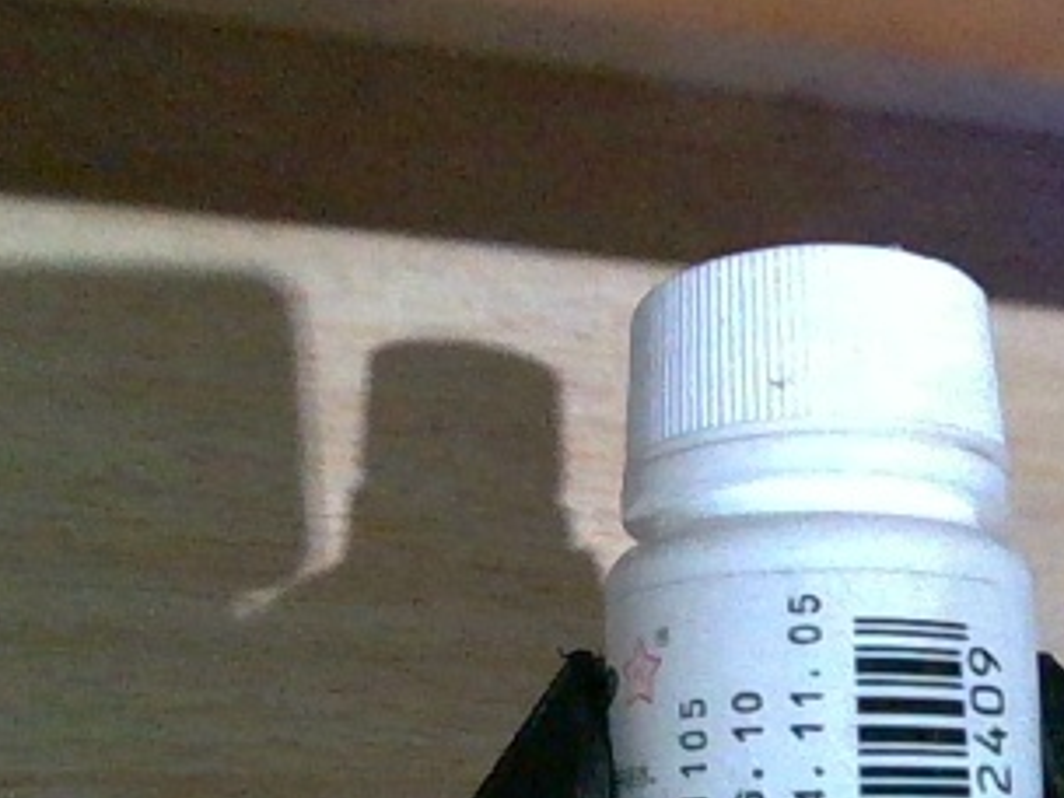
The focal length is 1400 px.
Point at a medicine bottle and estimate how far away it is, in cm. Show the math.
Location: (813, 736)
Endpoints: (610, 726), (1041, 726)
Apparent size = 1041 - 610 = 431 px
Real size ≈ 2.7 cm
Distance from the camera = focal length * real size / apparent size = 1400 * 2.7 / 431 = 8.8 cm
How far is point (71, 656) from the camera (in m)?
0.170
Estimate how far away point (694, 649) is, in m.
0.084
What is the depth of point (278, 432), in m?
0.189
